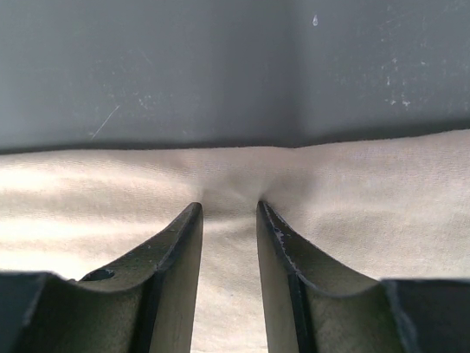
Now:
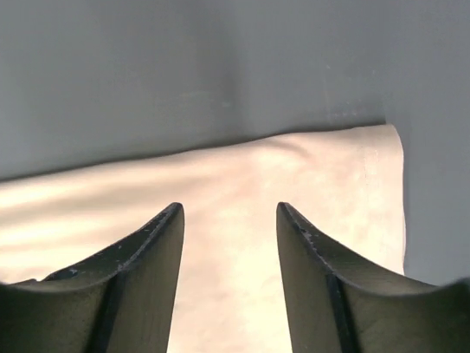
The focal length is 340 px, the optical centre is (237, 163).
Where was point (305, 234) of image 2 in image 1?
on the gripper
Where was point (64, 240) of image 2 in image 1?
[48, 225]
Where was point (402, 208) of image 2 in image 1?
out of view
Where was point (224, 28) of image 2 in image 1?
out of view
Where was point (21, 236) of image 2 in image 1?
out of view
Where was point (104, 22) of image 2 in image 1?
out of view
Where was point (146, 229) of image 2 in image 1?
on the gripper
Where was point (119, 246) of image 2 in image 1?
on the gripper
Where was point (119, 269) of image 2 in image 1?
on the gripper
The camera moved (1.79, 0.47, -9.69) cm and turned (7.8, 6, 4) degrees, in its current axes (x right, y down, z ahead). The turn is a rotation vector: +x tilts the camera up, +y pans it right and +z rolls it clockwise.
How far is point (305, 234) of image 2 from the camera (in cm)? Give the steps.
Same point in image 1: it moves with the camera, so can't triangulate
Estimated depth ≈ 10.5 cm
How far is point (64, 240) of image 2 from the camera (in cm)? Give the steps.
Same point in image 1: (48, 225)
Lens distortion: small
With the camera's turn undone = (48, 225) rotated by (-7.8, -6, -4) degrees = (-3, 297)
Parallax in x = -3 - 64 = -67 px
Pixels from centre = -3 - 237 = -240 px
Depth = (focal length × move right - pixels from centre × move ahead) / parallax = (340 × 1.79 - (-240) × (-9.69)) / (-67) = (608.6 - 2325.6) / (-67) = -1717 / (-67) = 25.6 cm
